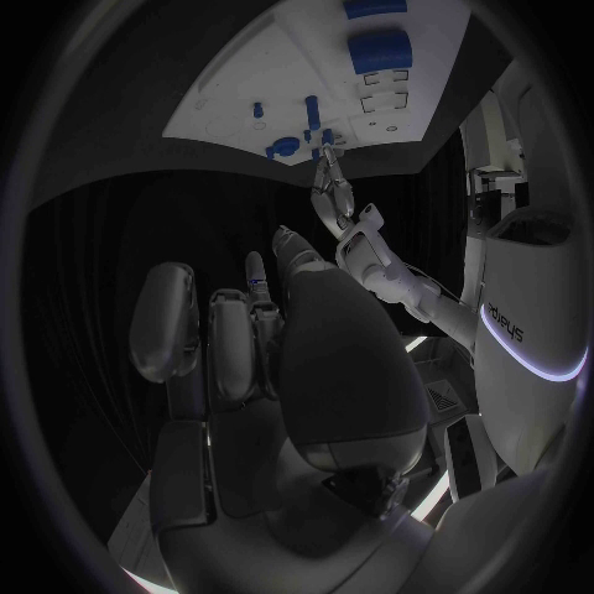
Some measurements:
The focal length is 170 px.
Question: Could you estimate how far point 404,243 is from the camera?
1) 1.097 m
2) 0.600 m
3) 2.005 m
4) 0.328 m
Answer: 1

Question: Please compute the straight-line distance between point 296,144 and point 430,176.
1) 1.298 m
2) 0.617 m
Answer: 1

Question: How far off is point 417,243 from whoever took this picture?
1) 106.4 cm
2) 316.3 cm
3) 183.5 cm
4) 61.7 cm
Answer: 1

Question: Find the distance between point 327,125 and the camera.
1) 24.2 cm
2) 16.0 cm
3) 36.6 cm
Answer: 1

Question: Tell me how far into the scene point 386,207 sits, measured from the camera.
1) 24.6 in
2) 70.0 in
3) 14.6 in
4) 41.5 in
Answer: 4

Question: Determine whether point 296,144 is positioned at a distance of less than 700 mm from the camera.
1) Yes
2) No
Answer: 1

